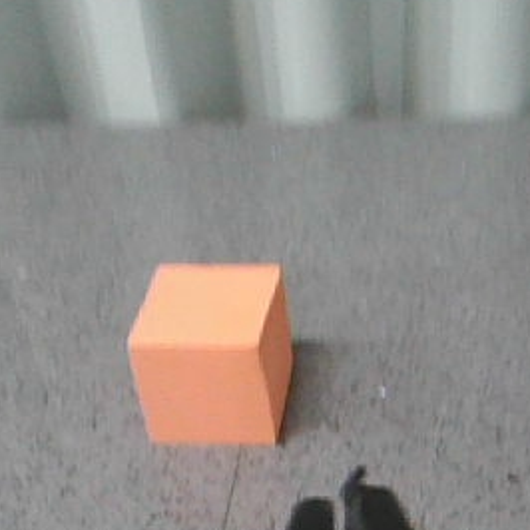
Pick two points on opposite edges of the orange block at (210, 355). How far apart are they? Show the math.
Real size ≈ 8.4 cm
Edges: (210, 265), (210, 443)
Apparent size = 443 - 265 = 178 px
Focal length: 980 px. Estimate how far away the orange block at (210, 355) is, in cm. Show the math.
Depth = focal length × real size / apparent size = 980 × 8.4 / 178 = 46.2 cm
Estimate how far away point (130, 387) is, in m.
0.495
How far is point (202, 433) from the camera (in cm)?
45.4
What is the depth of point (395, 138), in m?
0.690
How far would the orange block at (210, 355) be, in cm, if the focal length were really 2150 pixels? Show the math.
Depth = focal length × real size / apparent size = 2150 × 8.4 / 178 = 101.5 cm
